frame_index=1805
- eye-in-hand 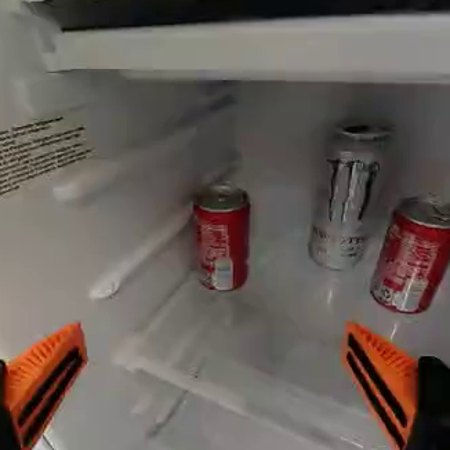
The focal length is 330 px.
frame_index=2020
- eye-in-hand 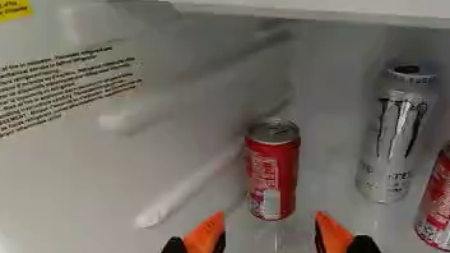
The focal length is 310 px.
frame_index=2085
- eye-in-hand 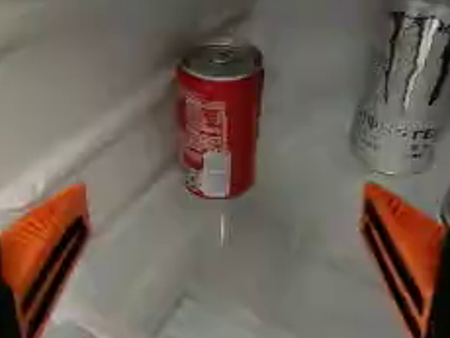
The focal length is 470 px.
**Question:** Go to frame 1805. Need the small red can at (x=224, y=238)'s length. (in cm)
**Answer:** approx. 11.1 centimetres

